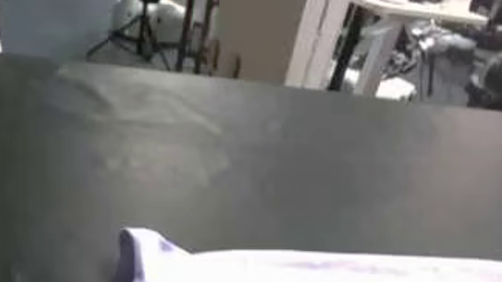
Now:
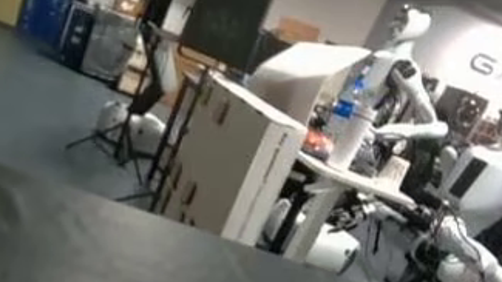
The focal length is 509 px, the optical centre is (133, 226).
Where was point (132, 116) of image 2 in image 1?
[147, 5]
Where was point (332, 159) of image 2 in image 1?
out of view
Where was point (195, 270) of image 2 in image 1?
[304, 124]
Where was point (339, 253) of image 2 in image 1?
[394, 101]
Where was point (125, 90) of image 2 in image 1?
out of view
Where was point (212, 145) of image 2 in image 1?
[250, 9]
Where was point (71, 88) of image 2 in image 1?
out of view
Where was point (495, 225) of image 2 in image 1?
out of view
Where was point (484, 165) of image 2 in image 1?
out of view
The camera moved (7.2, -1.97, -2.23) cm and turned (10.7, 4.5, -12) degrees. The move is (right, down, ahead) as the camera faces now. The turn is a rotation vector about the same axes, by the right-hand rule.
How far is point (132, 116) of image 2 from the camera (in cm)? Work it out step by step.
In image 1: (147, 5)
Lens distortion: small
Corrected for the turn = (147, 5) rotated by (-10.7, -4.5, 12) degrees = (141, 113)
Parallax in x = 141 − 132 = 9 px, too small to triangulate
Depth ≈ 377.9 cm
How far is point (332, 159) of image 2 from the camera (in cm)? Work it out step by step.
In image 1: out of view, so can't triangulate
Depth ≈ 150.8 cm
